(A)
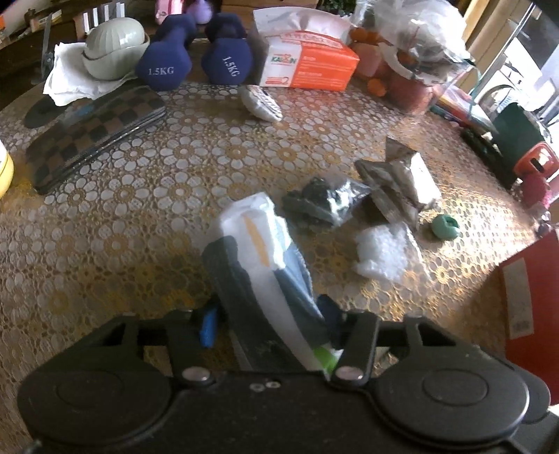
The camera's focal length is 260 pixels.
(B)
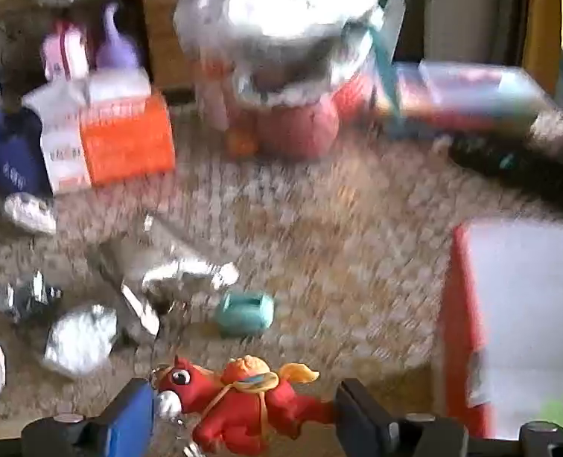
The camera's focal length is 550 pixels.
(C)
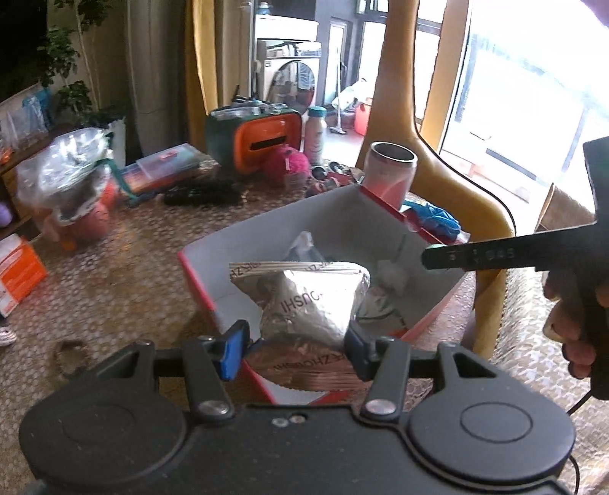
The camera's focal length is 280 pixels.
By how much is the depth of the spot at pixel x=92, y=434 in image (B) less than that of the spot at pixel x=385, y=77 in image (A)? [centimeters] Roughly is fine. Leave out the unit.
23
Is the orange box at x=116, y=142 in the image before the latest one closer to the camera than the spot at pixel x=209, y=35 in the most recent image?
yes
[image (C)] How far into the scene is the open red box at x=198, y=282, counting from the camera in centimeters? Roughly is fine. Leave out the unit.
26
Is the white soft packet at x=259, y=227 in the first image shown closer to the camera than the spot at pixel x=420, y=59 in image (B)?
yes
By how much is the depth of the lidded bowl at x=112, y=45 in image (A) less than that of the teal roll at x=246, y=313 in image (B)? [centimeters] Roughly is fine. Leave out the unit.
17
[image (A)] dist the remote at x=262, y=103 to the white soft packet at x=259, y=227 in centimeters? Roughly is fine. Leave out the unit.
16
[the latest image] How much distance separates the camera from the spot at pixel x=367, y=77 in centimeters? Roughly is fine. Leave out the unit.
236
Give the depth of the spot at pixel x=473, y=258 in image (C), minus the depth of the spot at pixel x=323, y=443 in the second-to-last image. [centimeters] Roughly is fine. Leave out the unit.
-13
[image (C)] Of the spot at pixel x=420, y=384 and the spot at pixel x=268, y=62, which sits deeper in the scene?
spot at pixel x=268, y=62
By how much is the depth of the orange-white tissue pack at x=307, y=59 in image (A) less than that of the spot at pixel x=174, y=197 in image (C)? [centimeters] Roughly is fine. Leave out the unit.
27
